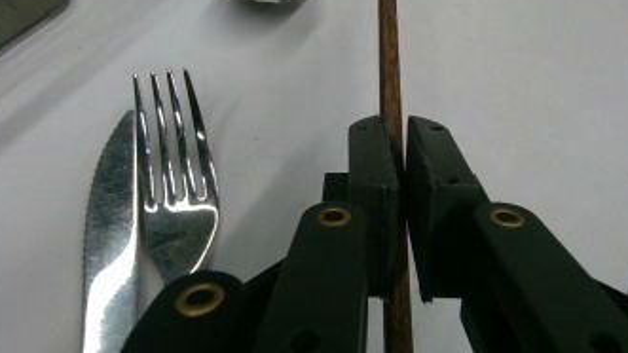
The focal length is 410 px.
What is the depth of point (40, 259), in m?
0.12
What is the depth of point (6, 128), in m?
0.14
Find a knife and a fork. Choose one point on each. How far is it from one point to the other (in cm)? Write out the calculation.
Knife: pixel (110, 221), depth ≈ 12.2 cm
Fork: pixel (181, 204), depth ≈ 13.1 cm
Gap in the image plane ≈ 1.8 cm
Depth gap = 13.1 − 12.2 = 0.9 cm
Distance = √(gap in the image plane² + depth gap²) = √(1.8² + 0.9²) = 2.0 cm
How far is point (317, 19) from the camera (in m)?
0.18
